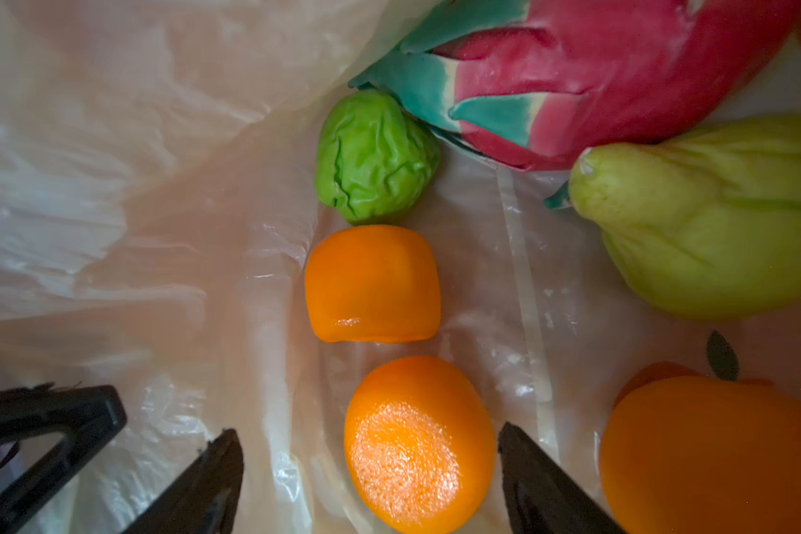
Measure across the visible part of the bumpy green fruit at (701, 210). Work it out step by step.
Physical size ≈ 6.3 cm
Edges: (687, 133), (721, 319)
Size in pixels = √((721 - 687)² + (319 - 133)²) = 189 px
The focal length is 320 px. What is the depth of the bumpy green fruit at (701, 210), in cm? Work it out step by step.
Depth = focal length × physical size / size in pixels = 320 × 6.3 / 189 = 10.7 cm
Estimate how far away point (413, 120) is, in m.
0.167
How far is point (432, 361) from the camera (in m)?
0.159
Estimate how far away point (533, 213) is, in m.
0.180
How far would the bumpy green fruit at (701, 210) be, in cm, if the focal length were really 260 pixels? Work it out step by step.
Depth = focal length × physical size / size in pixels = 260 × 6.3 / 189 = 8.7 cm
